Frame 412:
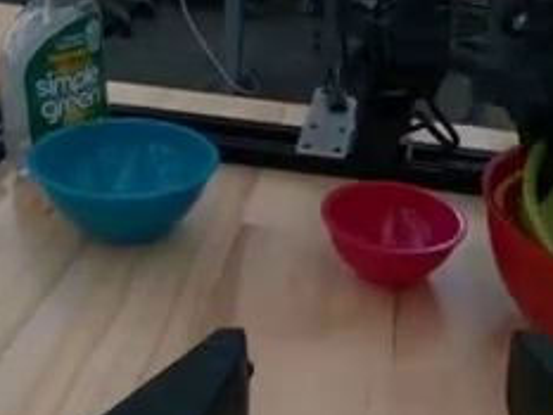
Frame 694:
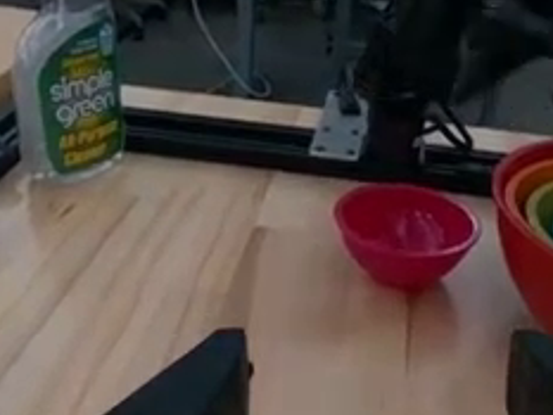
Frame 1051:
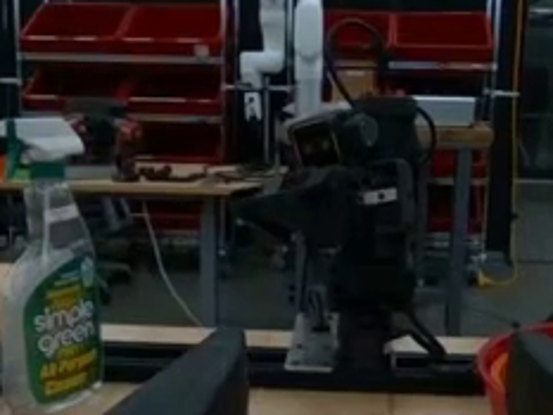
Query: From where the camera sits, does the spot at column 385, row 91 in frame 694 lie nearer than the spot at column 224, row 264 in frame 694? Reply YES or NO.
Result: NO.
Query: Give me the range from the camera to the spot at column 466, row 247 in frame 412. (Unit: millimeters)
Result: 671 mm, roughly.
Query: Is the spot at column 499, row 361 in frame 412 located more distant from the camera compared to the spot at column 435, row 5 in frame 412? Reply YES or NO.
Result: NO.
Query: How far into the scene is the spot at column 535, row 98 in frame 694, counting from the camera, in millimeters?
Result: Around 3375 mm.
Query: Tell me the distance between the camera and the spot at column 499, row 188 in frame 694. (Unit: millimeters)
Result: It's about 532 mm away.
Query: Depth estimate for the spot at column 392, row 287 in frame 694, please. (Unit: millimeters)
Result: It's roughly 610 mm from the lens.
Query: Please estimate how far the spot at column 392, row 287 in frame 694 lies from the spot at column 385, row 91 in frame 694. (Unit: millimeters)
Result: Straight line: 211 mm.
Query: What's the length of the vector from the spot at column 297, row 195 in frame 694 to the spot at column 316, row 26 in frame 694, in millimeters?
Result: About 3336 mm apart.
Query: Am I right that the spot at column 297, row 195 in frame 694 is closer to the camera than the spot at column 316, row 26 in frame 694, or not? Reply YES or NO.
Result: YES.
